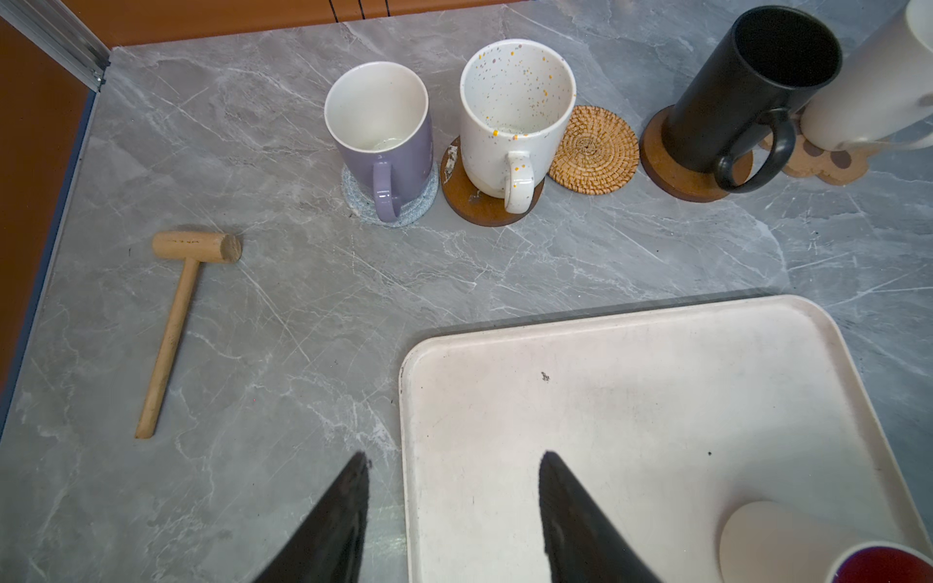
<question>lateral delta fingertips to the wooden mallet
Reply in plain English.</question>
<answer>It's 10 inches to the left.</answer>
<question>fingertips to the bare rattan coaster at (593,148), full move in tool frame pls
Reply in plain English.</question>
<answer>Measured from the fingertips in the gripper's frame, the bare rattan coaster at (593,148) lies 6 inches to the right, 2 inches up and 12 inches forward.</answer>
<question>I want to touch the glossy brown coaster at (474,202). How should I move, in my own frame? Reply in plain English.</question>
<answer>About 1 inch to the right, 0 inches up and 11 inches forward.</answer>
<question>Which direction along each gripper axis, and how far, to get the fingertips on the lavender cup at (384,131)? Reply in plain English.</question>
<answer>In gripper coordinates, the offset from the fingertips to the lavender cup at (384,131) is 3 inches to the left, 3 inches up and 12 inches forward.</answer>
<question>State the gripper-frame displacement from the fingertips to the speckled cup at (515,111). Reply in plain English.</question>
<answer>2 inches to the right, 3 inches up and 12 inches forward.</answer>
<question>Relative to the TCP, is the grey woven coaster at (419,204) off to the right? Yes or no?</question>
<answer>no</answer>
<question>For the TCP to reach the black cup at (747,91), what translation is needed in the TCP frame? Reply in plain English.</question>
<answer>You'd move 9 inches to the right, 4 inches up and 9 inches forward.</answer>
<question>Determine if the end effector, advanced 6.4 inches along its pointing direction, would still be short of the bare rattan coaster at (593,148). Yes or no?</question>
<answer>yes</answer>
